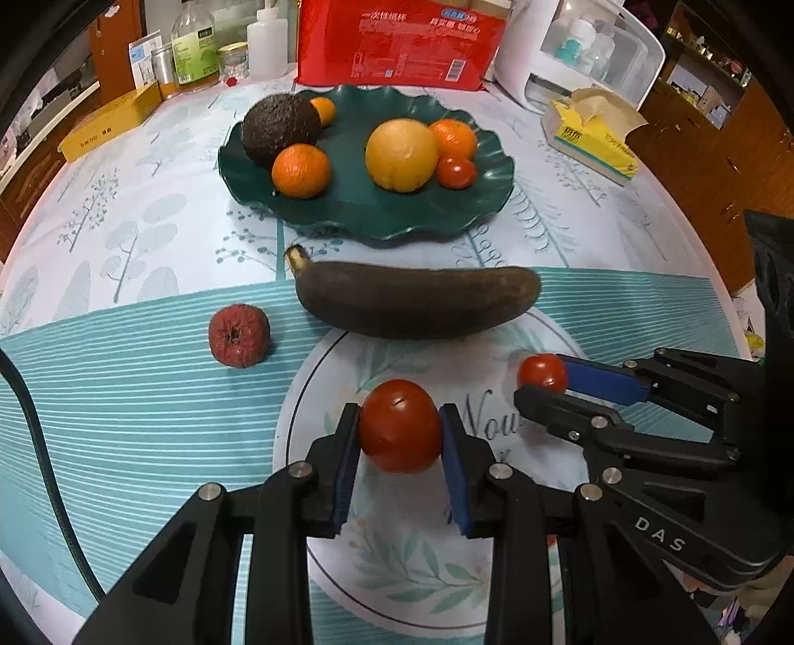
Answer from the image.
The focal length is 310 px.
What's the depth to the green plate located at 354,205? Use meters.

0.193

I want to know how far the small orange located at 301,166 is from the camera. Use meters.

0.162

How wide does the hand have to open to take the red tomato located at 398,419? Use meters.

0.031

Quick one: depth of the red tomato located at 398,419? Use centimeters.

10.5

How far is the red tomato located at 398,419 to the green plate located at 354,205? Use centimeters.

15.1

